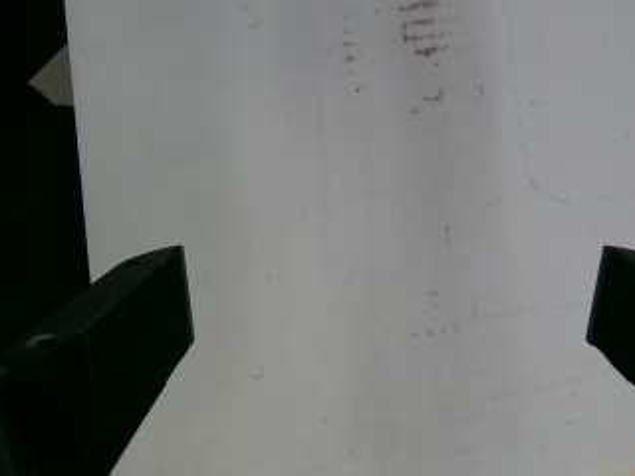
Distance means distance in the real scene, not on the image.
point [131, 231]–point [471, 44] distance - 0.27 m
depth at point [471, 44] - 0.30 m
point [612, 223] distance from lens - 0.29 m
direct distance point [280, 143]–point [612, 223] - 0.24 m
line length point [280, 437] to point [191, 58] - 0.26 m
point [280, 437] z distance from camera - 0.29 m
